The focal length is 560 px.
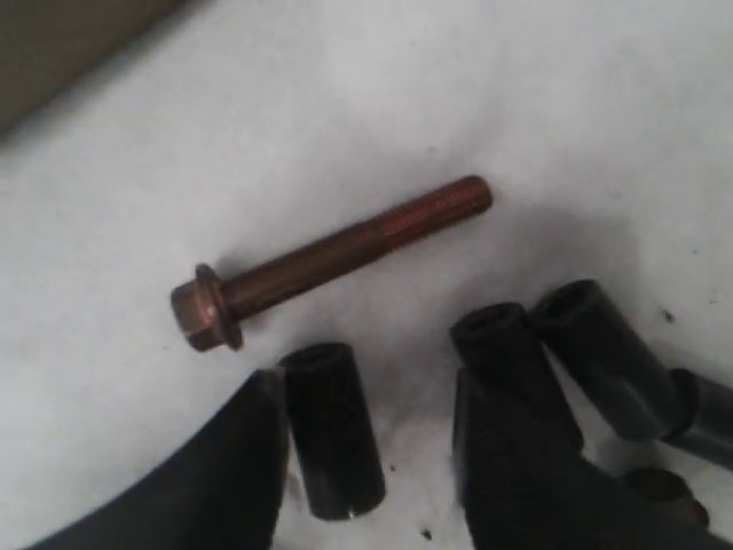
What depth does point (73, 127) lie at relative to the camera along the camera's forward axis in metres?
0.132

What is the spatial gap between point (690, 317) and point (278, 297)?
10.4 cm

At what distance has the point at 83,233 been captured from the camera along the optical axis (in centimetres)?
13.3

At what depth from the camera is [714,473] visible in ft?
0.488

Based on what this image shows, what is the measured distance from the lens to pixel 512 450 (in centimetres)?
8.3

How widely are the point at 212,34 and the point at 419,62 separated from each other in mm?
49

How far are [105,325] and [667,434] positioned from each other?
13.2cm

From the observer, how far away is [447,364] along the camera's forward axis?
0.462 ft

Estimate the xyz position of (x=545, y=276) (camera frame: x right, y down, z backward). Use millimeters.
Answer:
(45, 7, -141)

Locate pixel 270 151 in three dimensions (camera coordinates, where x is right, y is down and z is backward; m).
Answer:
(-0.023, -0.024, -0.135)

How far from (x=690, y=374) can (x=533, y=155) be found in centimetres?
6.3

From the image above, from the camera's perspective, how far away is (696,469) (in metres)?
0.148

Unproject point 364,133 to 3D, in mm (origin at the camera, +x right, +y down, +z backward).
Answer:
(-1, -28, -136)

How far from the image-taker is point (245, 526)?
3.34 inches

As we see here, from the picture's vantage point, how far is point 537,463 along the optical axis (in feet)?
0.262

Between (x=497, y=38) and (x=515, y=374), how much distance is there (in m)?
0.080

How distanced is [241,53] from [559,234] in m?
0.089

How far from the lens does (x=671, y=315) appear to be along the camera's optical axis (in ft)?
0.477
